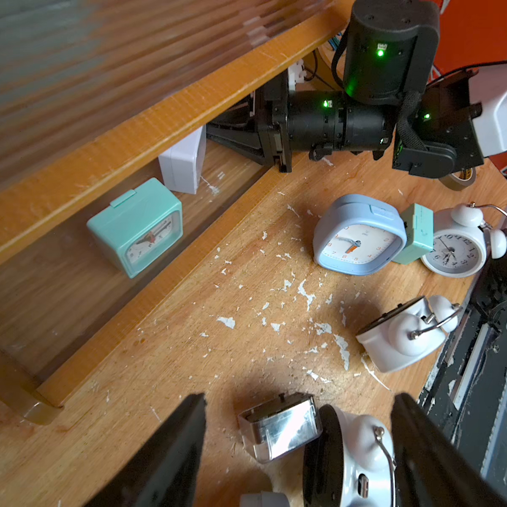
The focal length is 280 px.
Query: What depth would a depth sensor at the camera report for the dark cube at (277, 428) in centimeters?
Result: Around 22.3 centimetres.
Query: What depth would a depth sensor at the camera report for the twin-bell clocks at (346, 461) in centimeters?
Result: Around 20.8 centimetres.
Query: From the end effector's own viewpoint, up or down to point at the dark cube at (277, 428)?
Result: Down.
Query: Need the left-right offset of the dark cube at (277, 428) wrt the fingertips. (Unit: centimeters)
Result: Left by 1.4 centimetres.
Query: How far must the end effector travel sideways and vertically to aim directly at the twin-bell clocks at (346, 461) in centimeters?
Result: Right by 3.8 centimetres, down by 13.9 centimetres.
